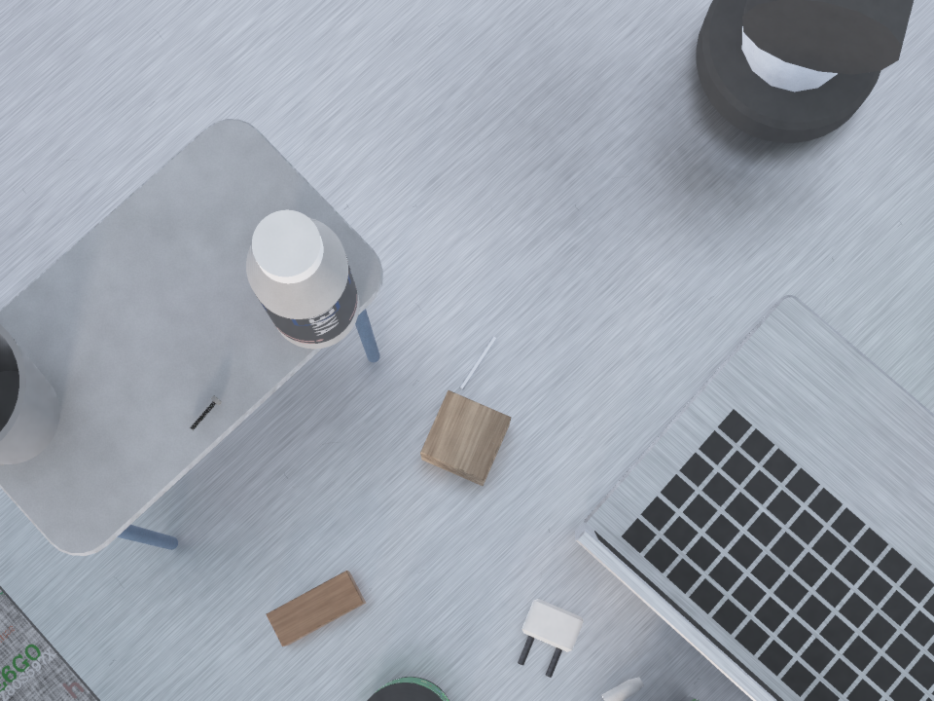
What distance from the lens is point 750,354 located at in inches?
38.30

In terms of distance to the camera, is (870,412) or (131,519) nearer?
(131,519)

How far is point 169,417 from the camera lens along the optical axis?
764 mm

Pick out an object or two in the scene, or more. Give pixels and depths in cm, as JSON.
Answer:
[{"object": "charger", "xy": [551, 630], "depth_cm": 93.8}, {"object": "block", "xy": [315, 608], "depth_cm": 92.8}]

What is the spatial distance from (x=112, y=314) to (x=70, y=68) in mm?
313

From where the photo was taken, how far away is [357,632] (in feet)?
3.12

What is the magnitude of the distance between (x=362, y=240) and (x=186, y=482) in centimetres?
26.8

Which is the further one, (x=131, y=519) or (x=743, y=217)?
(x=743, y=217)

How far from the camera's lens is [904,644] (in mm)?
939

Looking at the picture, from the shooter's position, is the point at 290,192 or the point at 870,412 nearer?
the point at 290,192

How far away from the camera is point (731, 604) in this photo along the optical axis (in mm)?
943

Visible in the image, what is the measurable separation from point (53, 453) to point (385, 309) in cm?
28.9

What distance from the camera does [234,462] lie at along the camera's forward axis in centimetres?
97.1

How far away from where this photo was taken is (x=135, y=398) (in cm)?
76.6

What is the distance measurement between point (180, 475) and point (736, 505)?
0.38 m

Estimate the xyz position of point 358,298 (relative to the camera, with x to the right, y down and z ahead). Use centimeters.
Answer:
(-5.6, -2.7, 77.0)

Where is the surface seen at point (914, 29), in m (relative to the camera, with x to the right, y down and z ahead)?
(0.308, -0.221, 1.026)

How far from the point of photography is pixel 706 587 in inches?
37.21
